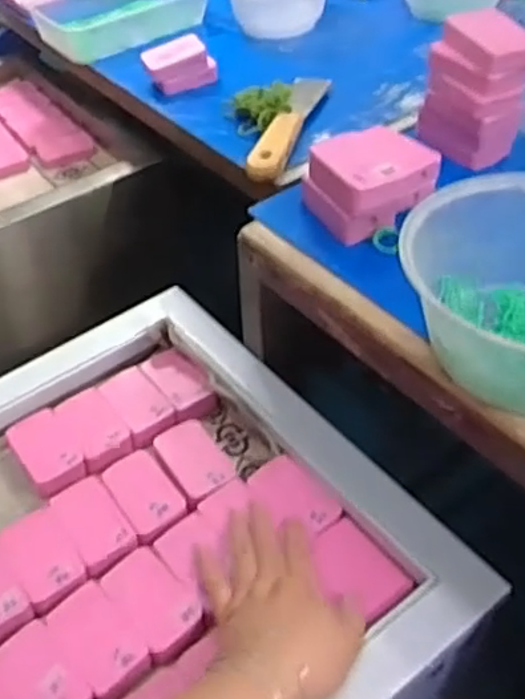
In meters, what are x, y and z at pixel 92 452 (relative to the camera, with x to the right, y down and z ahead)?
(-0.149, 0.088, 0.672)

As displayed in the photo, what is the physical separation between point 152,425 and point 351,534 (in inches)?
7.57

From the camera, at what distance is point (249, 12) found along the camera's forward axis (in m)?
0.872

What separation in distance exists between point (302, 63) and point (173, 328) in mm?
349

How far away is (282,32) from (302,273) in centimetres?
43.0

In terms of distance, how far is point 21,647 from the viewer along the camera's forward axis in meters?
0.552

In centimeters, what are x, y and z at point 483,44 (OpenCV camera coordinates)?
(16.7, -23.5, 59.1)

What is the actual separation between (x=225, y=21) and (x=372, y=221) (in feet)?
1.474

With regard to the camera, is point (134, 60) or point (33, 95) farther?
point (33, 95)

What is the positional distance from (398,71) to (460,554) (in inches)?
19.63

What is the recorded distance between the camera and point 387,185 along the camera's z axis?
1.882 ft

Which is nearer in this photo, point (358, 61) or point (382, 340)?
point (382, 340)

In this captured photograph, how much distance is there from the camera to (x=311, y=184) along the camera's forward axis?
605 mm

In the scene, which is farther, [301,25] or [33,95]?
[33,95]

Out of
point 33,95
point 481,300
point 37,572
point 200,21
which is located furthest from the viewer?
point 33,95

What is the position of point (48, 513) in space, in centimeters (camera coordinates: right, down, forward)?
(-17.5, 13.1, 62.9)

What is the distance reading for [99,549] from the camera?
60.5 centimetres

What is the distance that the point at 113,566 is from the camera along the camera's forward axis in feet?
1.956

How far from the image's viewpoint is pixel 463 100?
0.624 m

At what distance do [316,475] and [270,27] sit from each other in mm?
527

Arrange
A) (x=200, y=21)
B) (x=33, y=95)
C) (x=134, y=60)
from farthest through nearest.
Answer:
(x=33, y=95), (x=200, y=21), (x=134, y=60)

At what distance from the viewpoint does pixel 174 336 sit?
73.8cm

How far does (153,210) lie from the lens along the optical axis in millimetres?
882
